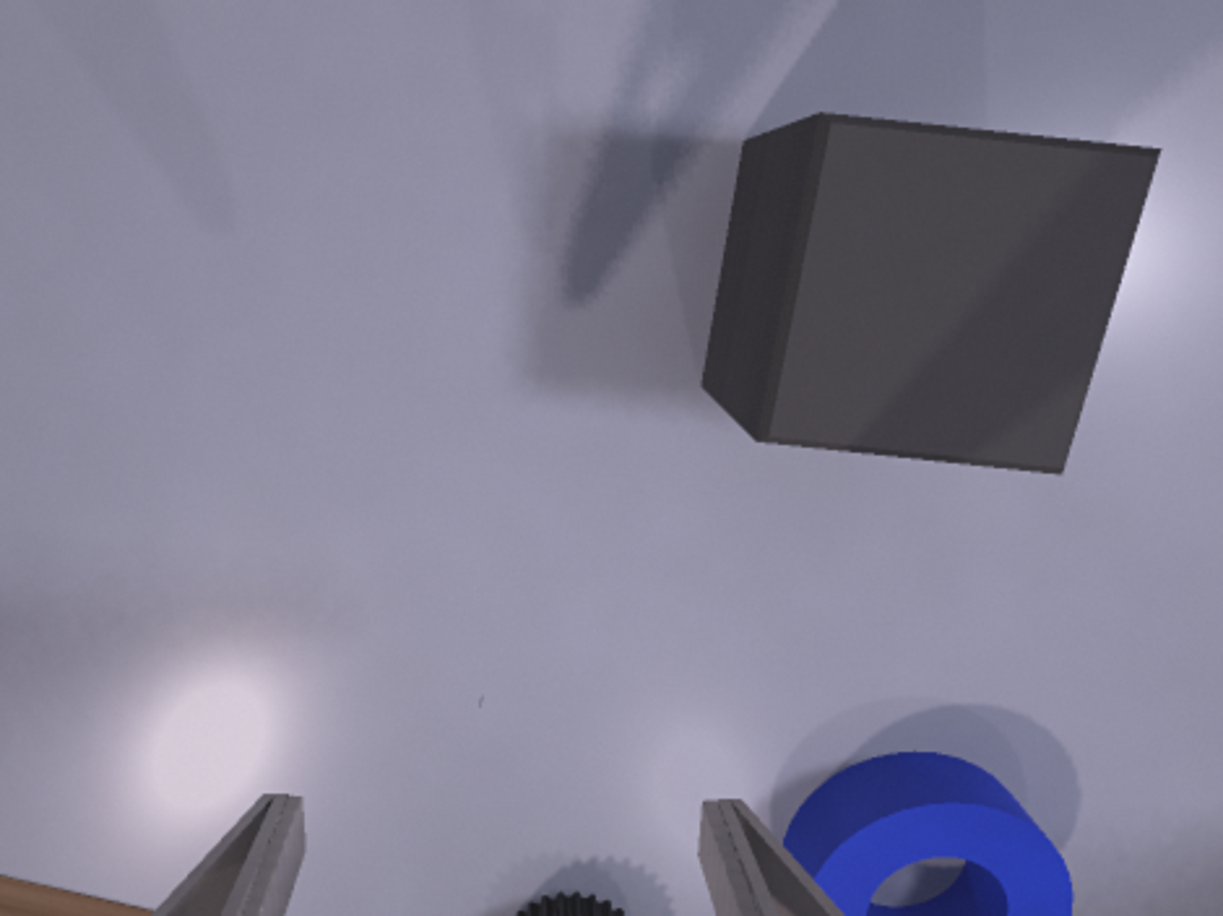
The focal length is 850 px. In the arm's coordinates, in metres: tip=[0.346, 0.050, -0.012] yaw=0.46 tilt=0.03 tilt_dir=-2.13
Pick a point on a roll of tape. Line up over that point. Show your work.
Roll of tape: at (930, 821)
Going straight down, the gripper lands at: (514, 571)
Error right in the picture ≈ 0.094 m
Error up in the picture ≈ -0.049 m
Picture right, in the arm's axes = (cos(yaw), sin(yaw)) = (cos(0.46), sin(0.46)) = (0.896, 0.444)
Picture up, in the arm's axes = (-sin(yaw), cos(yaw)) = (-0.444, 0.896)
Move = error right × picture right + error up × picture up = 0.094 × (0.896, 0.444) + (-0.049) × (-0.444, 0.896) = (0.106, -0.002) m
Target = tip + move = (0.346, 0.050) + (0.106, -0.002) = (0.452, 0.048) m
Distance to move = √(0.106² + (-0.002)²) = 0.106 m
Lined up to begin with (within 0.02 m)? 0.106 ≥ 0.02, so no
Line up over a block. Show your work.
Block: at (919, 287)
Going straight down, the gripper lands at: (514, 571)
Error right in the picture ≈ 0.060 m
Error up in the picture ≈ 0.070 m
Picture right, in the arm's axes = (cos(yaw), sin(yaw)) = (cos(0.46), sin(0.46)) = (0.896, 0.444)
Picture up, in the arm's axes = (-sin(yaw), cos(yaw)) = (-0.444, 0.896)
Move = error right × picture right + error up × picture up = 0.060 × (0.896, 0.444) + 0.070 × (-0.444, 0.896) = (0.023, 0.089) m
Target = tip + move = (0.346, 0.050) + (0.023, 0.089) = (0.369, 0.139) m
Distance to move = √(0.023² + 0.089²) = 0.092 m
Lined up to begin with (within 0.02 m)? 0.092 ≥ 0.02, so no
